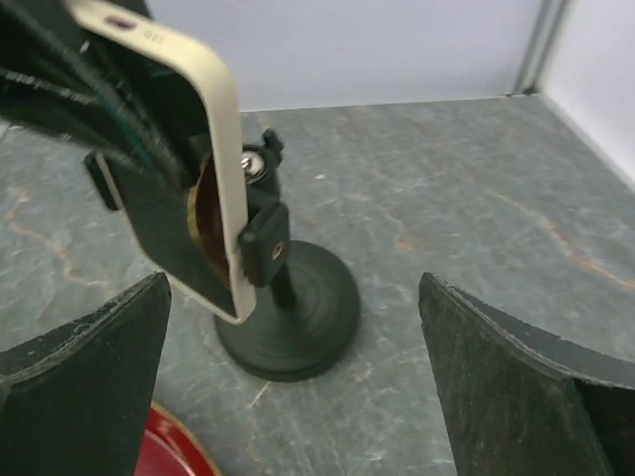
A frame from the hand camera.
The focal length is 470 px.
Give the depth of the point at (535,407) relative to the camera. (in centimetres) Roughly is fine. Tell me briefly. Along the camera's viewing axis, the point at (535,407) is 8 cm out.
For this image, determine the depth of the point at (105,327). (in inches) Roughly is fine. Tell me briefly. The range from the camera to the point at (105,327) is 4 in.
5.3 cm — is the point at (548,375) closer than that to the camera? no
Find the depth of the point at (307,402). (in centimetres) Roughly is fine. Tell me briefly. The distance between the lens and the point at (307,402) is 32 cm.
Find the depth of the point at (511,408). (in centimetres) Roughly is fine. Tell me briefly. In camera coordinates, the point at (511,408) has a depth of 9 cm.
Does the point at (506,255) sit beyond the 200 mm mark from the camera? yes
